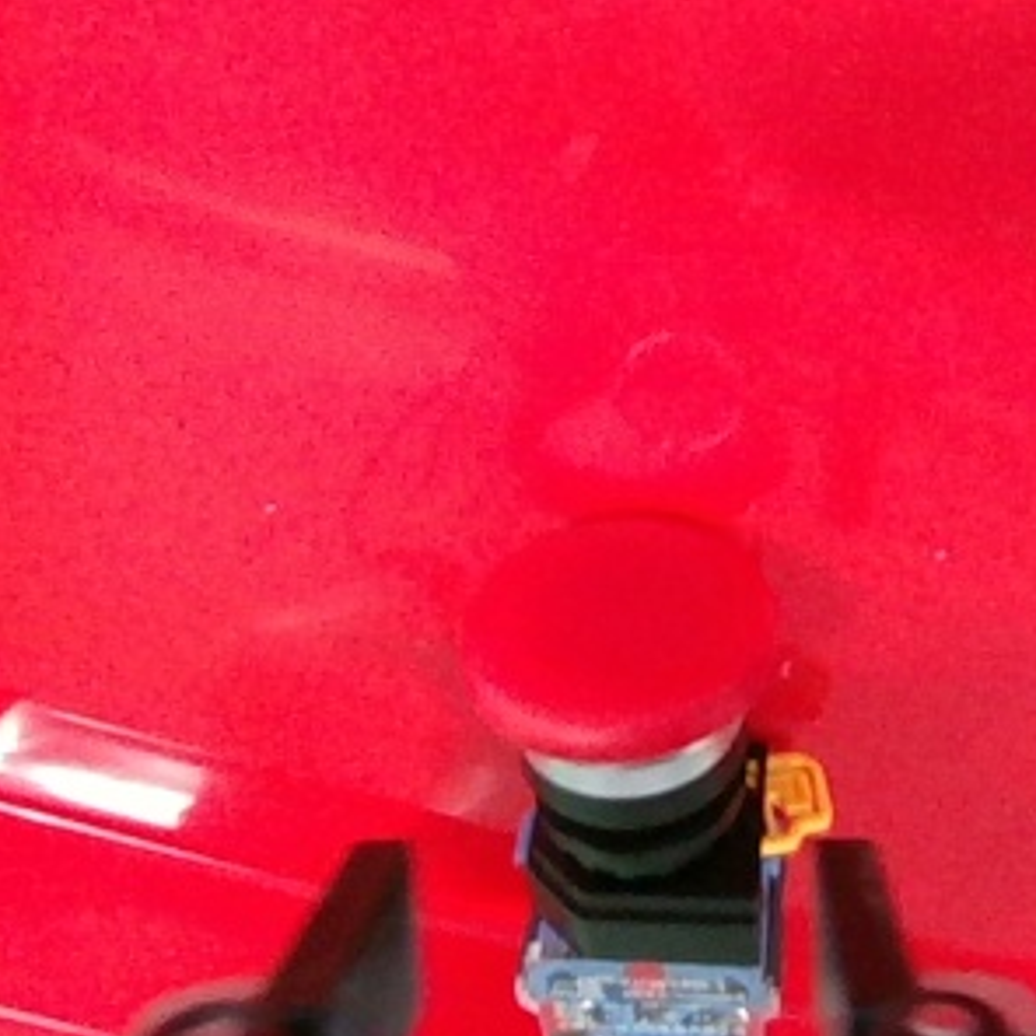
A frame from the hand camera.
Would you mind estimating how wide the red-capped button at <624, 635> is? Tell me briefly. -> 1.5 inches, roughly.
